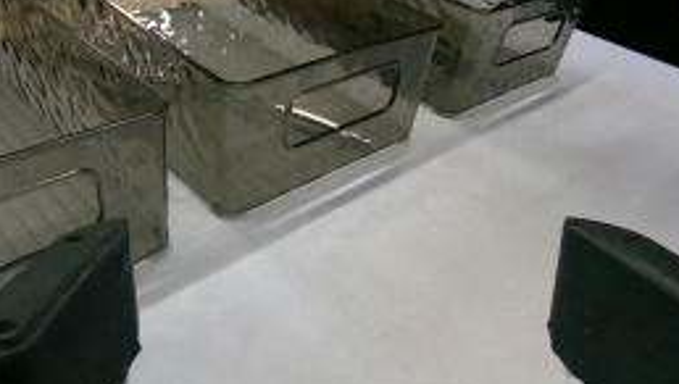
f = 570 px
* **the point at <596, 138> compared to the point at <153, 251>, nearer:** the point at <153, 251>
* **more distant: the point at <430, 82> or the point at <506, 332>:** the point at <430, 82>
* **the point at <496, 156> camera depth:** 375 mm
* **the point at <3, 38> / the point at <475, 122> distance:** 308 mm
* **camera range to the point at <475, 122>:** 408 mm
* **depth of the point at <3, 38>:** 330 mm
